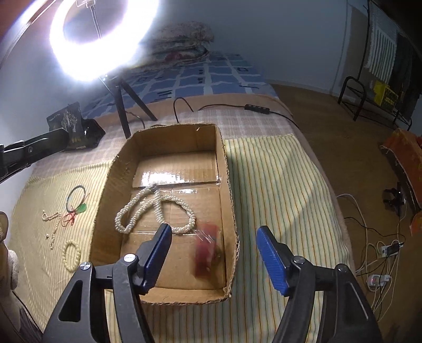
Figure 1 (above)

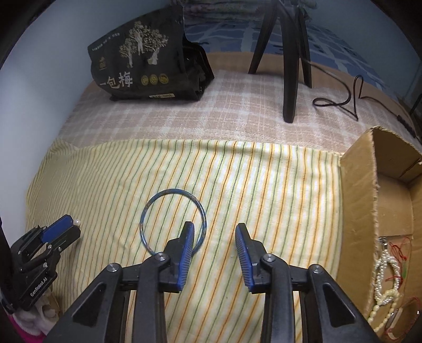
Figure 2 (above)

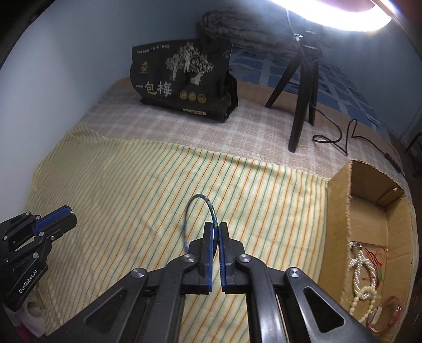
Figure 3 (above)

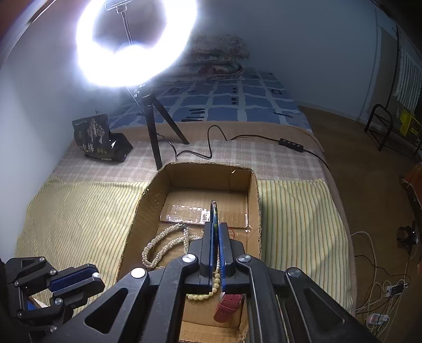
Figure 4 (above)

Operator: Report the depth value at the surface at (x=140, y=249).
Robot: ~21.7 cm
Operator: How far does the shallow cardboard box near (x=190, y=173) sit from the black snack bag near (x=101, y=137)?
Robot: ~29.6 cm
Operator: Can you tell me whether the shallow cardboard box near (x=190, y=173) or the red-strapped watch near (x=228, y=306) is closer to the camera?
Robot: the red-strapped watch
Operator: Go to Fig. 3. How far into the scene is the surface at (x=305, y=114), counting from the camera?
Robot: ~21.1 cm
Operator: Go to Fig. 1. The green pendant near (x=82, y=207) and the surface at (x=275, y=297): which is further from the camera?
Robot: the green pendant near (x=82, y=207)
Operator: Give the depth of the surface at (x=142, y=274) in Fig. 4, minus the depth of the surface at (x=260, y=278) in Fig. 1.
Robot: -11.7 cm
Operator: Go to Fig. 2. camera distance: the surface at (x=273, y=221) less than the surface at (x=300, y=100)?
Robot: yes
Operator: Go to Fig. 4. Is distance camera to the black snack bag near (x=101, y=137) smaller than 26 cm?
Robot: no
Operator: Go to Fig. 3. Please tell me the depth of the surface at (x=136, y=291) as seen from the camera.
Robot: ~5.1 cm
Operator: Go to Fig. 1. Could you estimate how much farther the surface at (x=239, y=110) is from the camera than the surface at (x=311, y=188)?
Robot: ~15.8 cm
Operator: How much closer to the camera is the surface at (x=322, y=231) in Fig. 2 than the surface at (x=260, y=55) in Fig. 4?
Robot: 92.1 cm
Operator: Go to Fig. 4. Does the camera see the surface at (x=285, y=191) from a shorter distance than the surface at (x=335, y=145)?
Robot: yes
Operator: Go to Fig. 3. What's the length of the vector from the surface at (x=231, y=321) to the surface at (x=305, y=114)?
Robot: ~29.8 cm
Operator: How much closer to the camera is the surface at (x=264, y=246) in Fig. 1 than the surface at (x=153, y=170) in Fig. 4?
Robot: 28.2 cm
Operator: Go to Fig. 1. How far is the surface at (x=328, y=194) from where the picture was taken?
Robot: ~23.8 cm
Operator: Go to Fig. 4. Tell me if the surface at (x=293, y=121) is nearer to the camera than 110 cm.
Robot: yes
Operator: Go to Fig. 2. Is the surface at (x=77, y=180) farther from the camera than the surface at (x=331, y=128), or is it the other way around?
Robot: the surface at (x=77, y=180)
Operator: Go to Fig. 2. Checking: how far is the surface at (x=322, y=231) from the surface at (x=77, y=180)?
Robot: ~32.4 cm
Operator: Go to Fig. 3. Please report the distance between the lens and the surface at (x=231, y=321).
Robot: ~12.3 cm
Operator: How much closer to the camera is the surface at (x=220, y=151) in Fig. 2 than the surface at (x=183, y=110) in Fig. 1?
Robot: 25.9 cm
